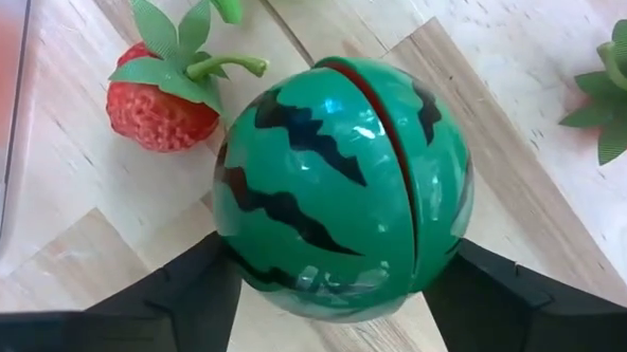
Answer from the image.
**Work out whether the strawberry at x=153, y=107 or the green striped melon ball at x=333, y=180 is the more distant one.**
The strawberry

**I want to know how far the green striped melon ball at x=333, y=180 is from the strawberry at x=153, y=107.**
Approx. 2 inches

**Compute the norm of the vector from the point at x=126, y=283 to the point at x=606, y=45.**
Approx. 7 inches

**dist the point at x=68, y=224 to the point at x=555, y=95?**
Approx. 7 inches

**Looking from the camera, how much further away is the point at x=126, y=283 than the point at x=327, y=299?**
Approx. 2 inches

